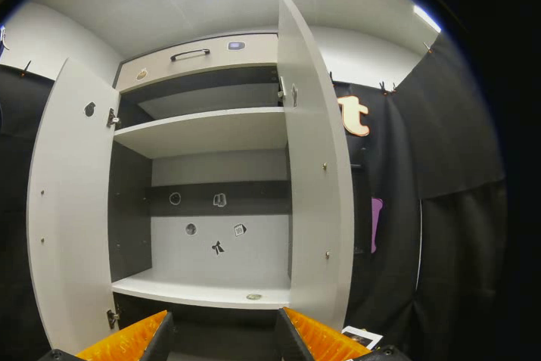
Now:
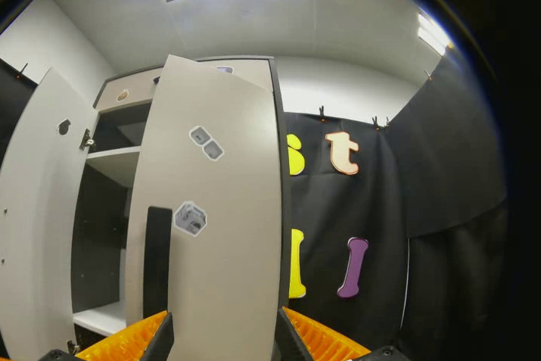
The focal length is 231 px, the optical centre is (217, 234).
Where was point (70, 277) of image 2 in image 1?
[108, 248]
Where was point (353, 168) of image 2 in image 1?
[364, 130]
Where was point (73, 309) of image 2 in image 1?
[112, 278]
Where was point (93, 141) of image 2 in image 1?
[118, 118]
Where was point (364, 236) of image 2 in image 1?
[378, 196]
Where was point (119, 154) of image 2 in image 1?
[142, 128]
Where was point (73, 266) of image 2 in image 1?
[109, 236]
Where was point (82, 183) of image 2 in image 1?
[111, 158]
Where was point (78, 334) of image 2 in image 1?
[117, 302]
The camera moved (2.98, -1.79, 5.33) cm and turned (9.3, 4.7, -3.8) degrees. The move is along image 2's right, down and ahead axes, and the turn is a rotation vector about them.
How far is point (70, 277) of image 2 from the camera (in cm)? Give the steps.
Same point in image 1: (108, 248)
Lens distortion: too large to triangulate
Depth by eye ≈ 50.6 cm
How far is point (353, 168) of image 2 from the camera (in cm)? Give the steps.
Same point in image 1: (364, 130)
Lens distortion: too large to triangulate
Depth by eye ≈ 80.3 cm
